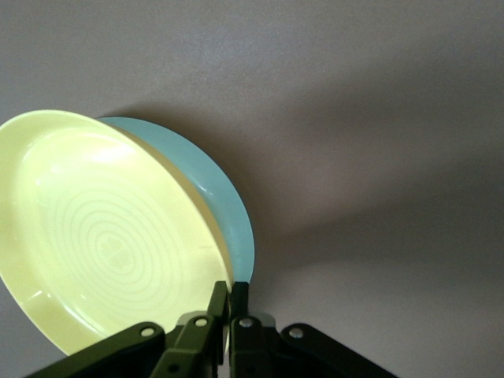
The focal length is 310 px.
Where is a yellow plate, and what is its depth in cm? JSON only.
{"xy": [102, 235], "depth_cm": 18.7}
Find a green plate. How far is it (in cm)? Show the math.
Pixel: (229, 205)
Edges: (140, 120), (254, 257)
Apparent size = sqrt((254 - 140)**2 + (257 - 120)**2) = 178 px
Physical size ~ 11.9 cm
Distance from the camera = focal length * physical size / apparent size = 310 * 11.9 / 178 = 20.7 cm
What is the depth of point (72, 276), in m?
0.203
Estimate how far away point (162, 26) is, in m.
0.181
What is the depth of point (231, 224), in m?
0.187
